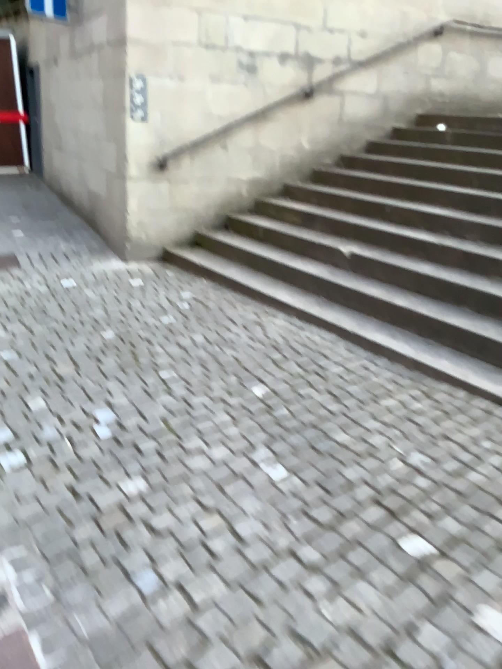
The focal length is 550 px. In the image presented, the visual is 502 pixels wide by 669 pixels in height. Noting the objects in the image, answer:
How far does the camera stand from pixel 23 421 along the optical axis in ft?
8.36

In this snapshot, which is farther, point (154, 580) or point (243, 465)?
point (243, 465)

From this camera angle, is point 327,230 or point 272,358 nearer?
point 272,358

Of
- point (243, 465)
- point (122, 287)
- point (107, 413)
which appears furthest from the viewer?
point (122, 287)

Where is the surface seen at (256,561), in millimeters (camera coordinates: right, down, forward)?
(20, 766, 1797)

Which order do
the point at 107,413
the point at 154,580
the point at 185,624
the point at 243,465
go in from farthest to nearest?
the point at 107,413 → the point at 243,465 → the point at 154,580 → the point at 185,624

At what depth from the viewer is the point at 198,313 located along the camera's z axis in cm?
408

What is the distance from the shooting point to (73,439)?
2.43 metres

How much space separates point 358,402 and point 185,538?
1.25 m

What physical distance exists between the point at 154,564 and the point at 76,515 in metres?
0.39

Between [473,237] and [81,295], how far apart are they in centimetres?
306

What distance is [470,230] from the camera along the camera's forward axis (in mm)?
4238

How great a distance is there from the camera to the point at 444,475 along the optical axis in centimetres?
225

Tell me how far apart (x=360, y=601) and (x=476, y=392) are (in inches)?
63.9

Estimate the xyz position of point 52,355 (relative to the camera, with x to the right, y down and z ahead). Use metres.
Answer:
(-1.18, 0.17, 3.29)

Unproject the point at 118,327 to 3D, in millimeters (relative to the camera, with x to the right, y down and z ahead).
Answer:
(-906, -3, 3773)

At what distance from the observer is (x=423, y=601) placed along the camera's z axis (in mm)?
1666

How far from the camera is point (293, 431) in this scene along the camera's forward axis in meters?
2.54

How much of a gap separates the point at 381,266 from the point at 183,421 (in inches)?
88.3

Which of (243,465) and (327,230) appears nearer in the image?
(243,465)

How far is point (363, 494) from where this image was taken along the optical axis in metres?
2.12

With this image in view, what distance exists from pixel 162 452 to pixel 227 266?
2.63 meters

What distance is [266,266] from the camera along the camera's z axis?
461 cm
